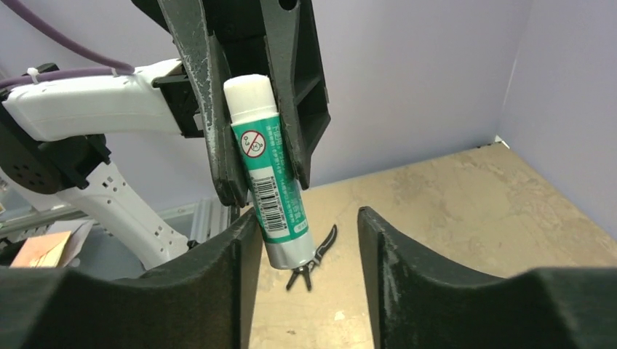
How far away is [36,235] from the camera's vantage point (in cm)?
85.5

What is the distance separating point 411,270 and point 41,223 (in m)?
1.150

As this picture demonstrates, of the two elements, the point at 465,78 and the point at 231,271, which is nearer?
the point at 231,271

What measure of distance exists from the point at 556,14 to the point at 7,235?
1.433 m

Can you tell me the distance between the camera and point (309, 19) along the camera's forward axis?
161 millimetres

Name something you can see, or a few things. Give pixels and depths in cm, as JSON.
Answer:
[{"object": "green glue stick", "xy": [269, 182], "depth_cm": 11.7}]

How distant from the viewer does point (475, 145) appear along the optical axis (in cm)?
87.1

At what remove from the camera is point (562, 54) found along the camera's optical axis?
0.607 m

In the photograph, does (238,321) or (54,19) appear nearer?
(238,321)

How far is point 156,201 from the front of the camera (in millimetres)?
822

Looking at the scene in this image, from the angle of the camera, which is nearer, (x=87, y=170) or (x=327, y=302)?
(x=87, y=170)

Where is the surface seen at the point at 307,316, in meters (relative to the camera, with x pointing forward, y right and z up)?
(0.565, -0.013, -0.247)

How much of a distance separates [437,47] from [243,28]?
632 mm

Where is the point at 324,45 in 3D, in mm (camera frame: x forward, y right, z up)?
(632, 21, 268)

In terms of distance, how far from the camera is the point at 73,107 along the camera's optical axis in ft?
0.997

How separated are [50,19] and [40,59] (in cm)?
8.4

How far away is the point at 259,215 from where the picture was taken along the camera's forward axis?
125mm

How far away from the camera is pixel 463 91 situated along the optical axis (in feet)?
2.476
